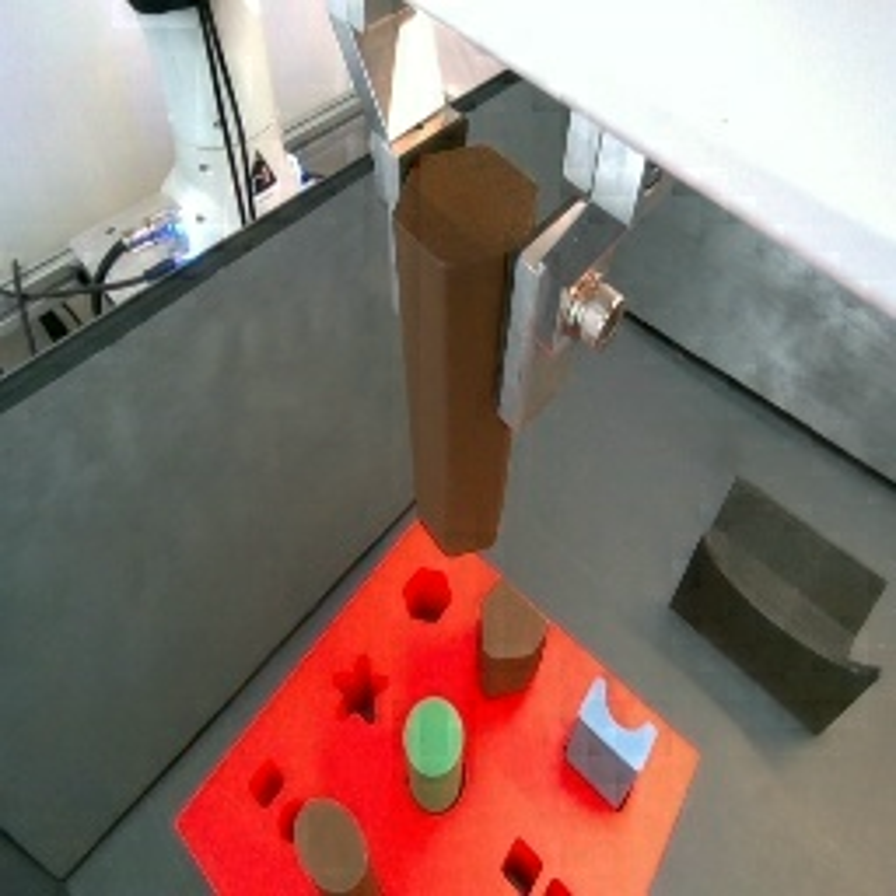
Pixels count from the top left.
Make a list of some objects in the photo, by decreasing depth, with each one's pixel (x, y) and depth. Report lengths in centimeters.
- black curved block: [771, 593]; 44.6 cm
- red board with holes: [526, 820]; 32.2 cm
- light blue block: [607, 754]; 30.2 cm
- green cylinder: [432, 733]; 29.9 cm

